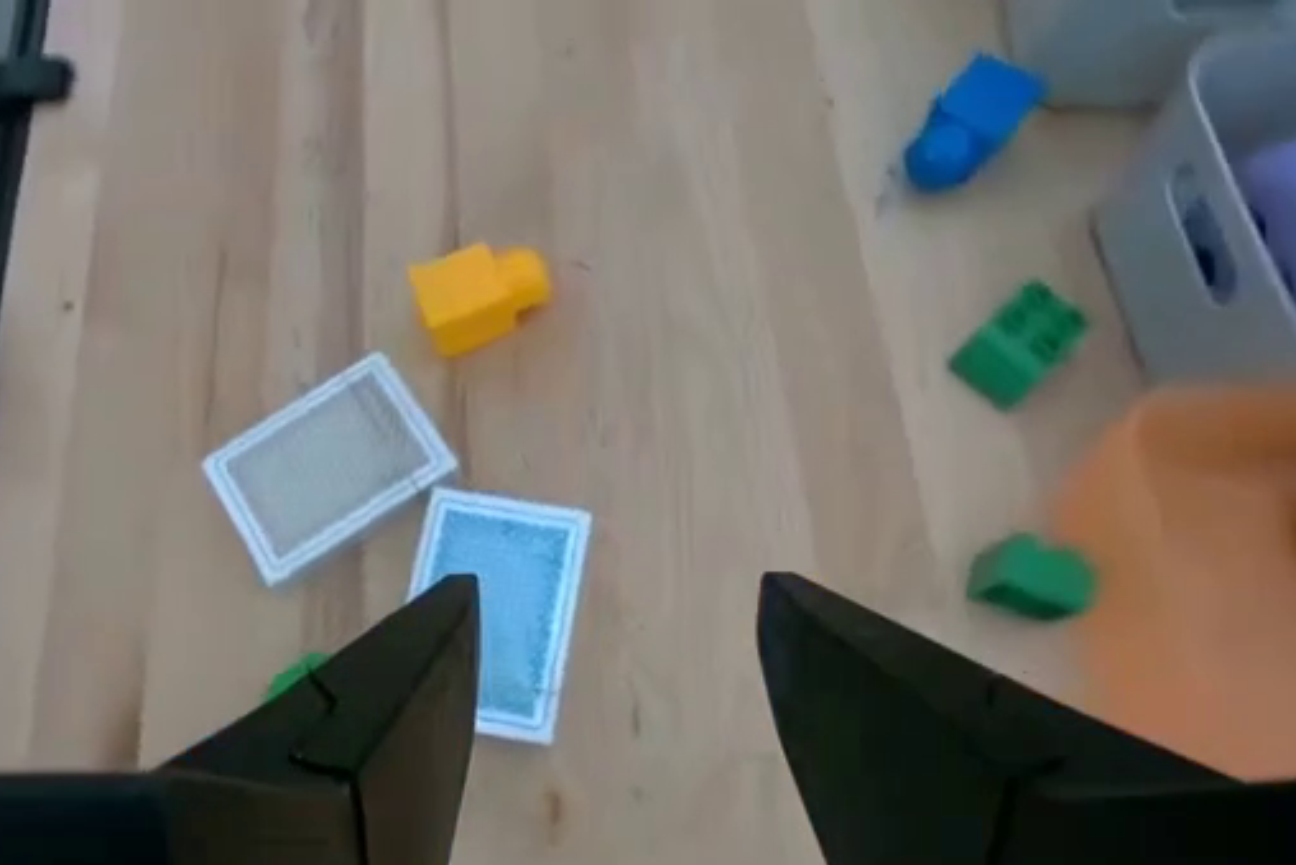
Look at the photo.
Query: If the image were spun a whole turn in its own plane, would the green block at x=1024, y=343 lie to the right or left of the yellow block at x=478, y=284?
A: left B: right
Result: B: right
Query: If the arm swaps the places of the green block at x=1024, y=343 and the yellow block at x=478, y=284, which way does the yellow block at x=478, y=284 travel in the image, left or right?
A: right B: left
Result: A: right
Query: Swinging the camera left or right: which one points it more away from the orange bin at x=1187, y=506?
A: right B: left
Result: B: left
